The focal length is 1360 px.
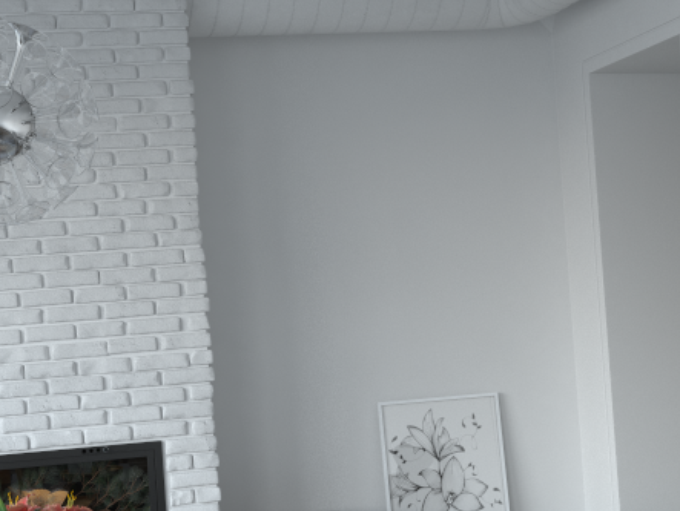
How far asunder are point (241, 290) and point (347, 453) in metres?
0.98

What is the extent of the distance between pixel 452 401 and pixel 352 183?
3.99 feet

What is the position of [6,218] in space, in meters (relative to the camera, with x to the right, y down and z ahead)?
(-0.90, -0.10, 3.64)

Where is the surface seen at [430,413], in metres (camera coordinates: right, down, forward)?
(0.46, 0.80, 6.89)

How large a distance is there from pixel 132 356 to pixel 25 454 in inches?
24.8

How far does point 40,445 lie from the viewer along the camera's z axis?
19.3 ft

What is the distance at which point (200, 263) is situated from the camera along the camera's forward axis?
6101 mm

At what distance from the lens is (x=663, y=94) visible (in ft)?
22.5

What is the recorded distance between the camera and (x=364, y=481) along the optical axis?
6827 mm

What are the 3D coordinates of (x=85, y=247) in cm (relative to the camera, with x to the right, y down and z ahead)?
(-112, -3, 597)

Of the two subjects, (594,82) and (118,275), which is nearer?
(118,275)

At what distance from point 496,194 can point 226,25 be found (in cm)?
169

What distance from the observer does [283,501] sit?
6725 millimetres

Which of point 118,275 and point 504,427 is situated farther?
point 504,427

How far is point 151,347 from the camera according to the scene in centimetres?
602

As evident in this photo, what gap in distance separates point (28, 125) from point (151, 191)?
7.95ft

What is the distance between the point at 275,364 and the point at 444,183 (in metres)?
1.27

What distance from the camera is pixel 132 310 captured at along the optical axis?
6.00 metres

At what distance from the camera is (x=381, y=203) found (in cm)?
692

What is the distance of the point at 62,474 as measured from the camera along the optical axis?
19.4ft
